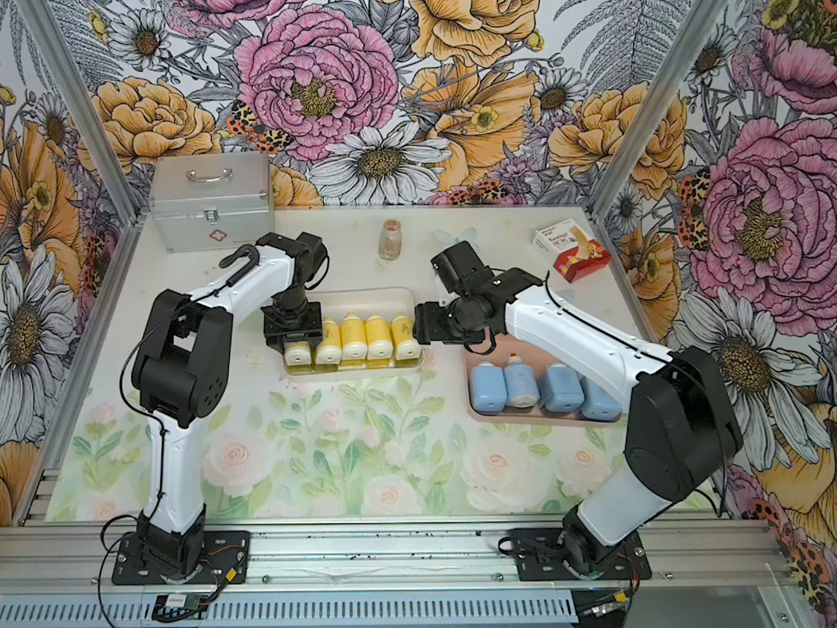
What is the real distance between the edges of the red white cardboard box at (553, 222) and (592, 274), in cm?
14.5
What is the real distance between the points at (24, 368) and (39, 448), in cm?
16.6
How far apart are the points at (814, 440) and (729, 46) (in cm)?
64.7
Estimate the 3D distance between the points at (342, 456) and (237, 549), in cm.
21.6
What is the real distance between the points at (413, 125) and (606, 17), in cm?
41.1
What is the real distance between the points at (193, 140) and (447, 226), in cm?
63.9
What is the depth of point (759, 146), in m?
0.796
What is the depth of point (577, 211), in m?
1.260
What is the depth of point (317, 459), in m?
0.851
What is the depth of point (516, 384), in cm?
85.5
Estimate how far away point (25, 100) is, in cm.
87.2
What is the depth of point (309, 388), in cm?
93.6
